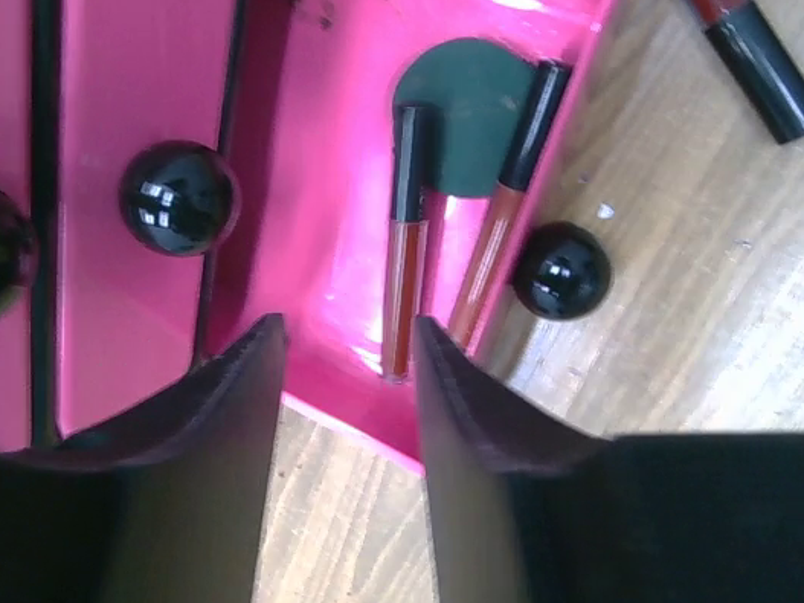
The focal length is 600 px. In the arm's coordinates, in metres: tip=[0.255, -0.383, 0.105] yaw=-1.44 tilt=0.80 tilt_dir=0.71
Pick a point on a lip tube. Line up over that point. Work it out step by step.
Lip tube: pixel (739, 31)
Where the gripper would land: (461, 261)
Offset right in the image ≈ 0.077 m
Offset up in the image ≈ 0.073 m
Image right, in the arm's axes = (cos(yaw), sin(yaw)) = (cos(-1.44), sin(-1.44)) = (0.130, -0.991)
Image up, in the arm's axes = (-sin(yaw), cos(yaw)) = (0.991, 0.130)
Move = offset right × image right + offset up × image up = 0.077 × (0.130, -0.991) + 0.073 × (0.991, 0.130) = (0.082, -0.067) m
Goal = tip + move = (0.255, -0.383) + (0.082, -0.067) = (0.337, -0.450) m
Length of the move = √(0.082² + (-0.067)²) = 0.106 m
Lined up to begin with (within 0.02 m)? 0.106 ≥ 0.02, so no
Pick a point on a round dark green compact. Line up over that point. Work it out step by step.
Round dark green compact: pixel (470, 77)
Where the gripper would land: (461, 261)
Offset right in the image ≈ 0.006 m
Offset up in the image ≈ 0.063 m
Image right, in the arm's axes = (cos(yaw), sin(yaw)) = (cos(-1.44), sin(-1.44)) = (0.130, -0.991)
Image up, in the arm's axes = (-sin(yaw), cos(yaw)) = (0.991, 0.130)
Move = offset right × image right + offset up × image up = 0.006 × (0.130, -0.991) + 0.063 × (0.991, 0.130) = (0.063, 0.002) m
Goal = tip + move = (0.255, -0.383) + (0.063, 0.002) = (0.318, -0.381) m
Length of the move = √(0.063² + 0.002²) = 0.063 m
Lined up to begin with (within 0.02 m)? 0.063 ≥ 0.02, so no
